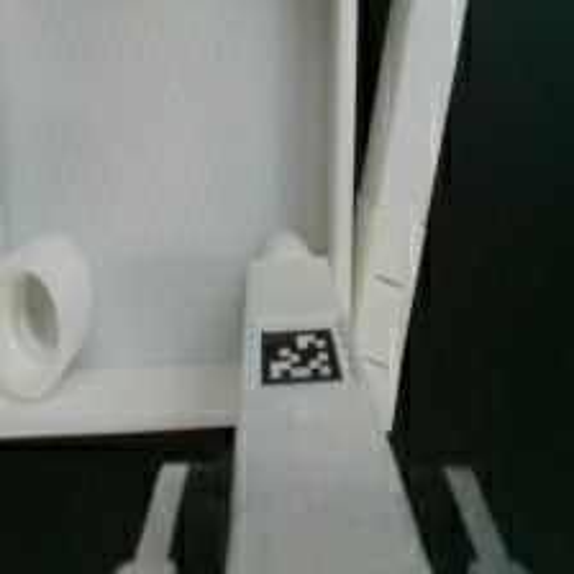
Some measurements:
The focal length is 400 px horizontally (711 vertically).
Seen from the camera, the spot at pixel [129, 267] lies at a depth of 7.2 inches.
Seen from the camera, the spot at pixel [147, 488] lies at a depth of 7.9 inches.
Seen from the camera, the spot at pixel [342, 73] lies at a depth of 6.1 inches.
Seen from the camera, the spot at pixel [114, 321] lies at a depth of 7.3 inches.
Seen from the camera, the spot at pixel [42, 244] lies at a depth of 6.7 inches.
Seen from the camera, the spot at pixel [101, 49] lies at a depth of 6.7 inches.
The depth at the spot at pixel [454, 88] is 7.2 inches.
